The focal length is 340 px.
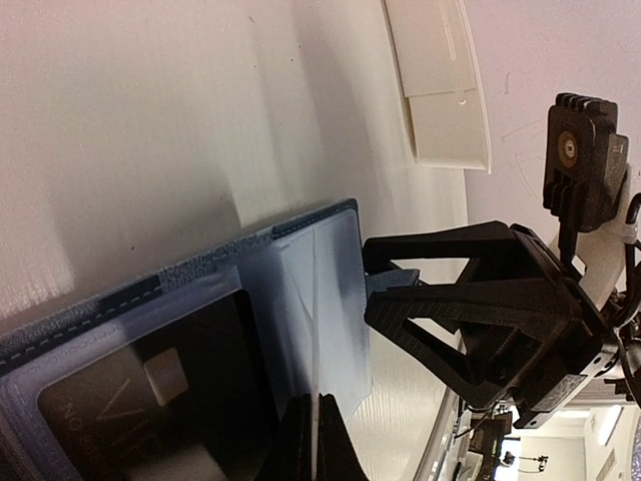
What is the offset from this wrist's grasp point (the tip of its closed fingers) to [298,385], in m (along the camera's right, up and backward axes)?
(-0.004, 0.003, -0.012)

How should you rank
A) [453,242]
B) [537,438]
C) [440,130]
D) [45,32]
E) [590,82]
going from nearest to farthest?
[45,32], [453,242], [440,130], [590,82], [537,438]

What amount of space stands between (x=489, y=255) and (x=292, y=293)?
0.109 metres

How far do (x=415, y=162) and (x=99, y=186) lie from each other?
9.99 inches

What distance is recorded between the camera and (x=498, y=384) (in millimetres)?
125

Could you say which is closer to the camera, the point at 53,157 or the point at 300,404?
the point at 53,157

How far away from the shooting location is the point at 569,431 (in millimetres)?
4009

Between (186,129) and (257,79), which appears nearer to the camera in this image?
(186,129)

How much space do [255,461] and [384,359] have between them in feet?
0.445

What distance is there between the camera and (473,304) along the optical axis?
11.8 cm

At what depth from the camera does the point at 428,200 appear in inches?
12.21

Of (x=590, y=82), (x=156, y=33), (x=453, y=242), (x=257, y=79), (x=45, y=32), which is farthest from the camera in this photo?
(x=590, y=82)

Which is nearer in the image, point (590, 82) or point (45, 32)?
point (45, 32)

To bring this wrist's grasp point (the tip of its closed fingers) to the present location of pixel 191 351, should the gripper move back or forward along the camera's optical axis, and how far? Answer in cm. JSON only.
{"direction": "back", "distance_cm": 2.1}

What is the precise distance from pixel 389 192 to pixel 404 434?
20.8cm

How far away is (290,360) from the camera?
10.3 centimetres

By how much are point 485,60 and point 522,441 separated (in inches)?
244.63

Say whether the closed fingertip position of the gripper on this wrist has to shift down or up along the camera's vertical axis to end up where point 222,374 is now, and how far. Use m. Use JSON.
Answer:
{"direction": "up", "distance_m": 0.018}

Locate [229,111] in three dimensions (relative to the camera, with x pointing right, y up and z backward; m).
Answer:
(-0.024, 0.037, -0.096)

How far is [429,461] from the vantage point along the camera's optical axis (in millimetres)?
350

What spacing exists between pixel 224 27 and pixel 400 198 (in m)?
0.171

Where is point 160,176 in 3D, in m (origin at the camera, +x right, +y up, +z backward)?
(-0.036, 0.014, -0.076)

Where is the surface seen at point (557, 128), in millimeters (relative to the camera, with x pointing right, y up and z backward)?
(107, 46, -117)

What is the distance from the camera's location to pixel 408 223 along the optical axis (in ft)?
0.817

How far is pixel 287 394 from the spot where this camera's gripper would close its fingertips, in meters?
0.010

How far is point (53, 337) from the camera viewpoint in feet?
0.157

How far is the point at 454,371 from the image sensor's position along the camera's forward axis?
0.133 metres
